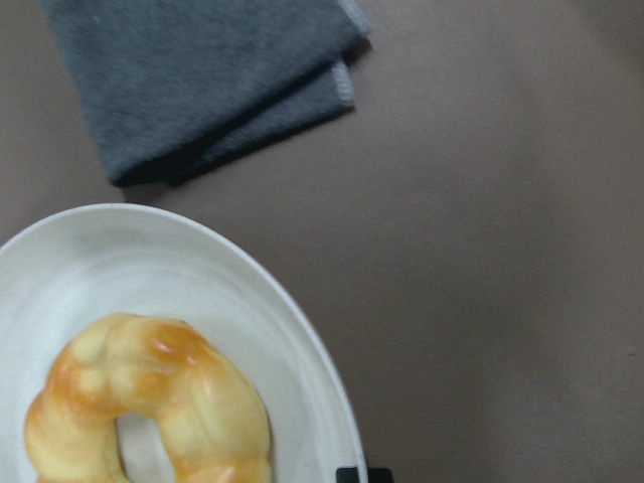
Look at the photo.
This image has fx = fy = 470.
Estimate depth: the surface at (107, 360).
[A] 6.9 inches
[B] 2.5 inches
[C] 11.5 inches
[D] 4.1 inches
[A] 6.9 inches
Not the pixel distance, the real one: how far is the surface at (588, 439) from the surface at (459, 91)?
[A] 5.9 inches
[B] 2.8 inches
[A] 5.9 inches
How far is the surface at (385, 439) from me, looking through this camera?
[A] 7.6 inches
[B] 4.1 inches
[A] 7.6 inches
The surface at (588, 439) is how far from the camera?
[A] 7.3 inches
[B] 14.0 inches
[A] 7.3 inches
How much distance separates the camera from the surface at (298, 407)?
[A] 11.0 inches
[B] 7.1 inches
[B] 7.1 inches
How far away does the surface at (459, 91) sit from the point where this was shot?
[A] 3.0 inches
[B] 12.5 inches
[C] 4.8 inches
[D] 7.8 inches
[D] 7.8 inches
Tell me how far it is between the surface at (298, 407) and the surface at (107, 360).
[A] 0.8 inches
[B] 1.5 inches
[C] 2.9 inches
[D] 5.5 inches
[C] 2.9 inches
